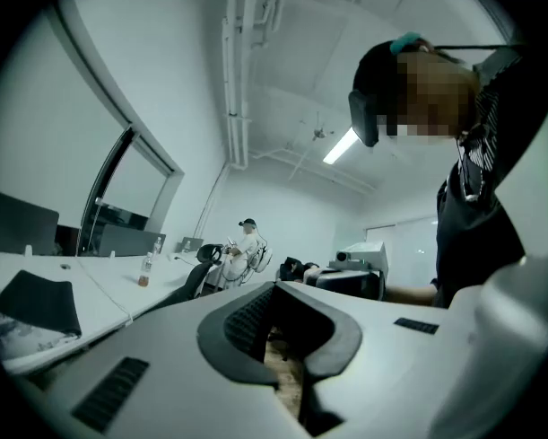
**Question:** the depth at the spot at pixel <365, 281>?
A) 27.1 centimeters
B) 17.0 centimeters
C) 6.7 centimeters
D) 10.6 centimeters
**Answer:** B) 17.0 centimeters

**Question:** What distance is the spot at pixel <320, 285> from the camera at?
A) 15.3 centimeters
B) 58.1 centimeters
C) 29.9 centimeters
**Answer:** A) 15.3 centimeters

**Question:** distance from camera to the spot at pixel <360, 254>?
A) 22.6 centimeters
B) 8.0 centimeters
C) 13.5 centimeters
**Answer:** A) 22.6 centimeters

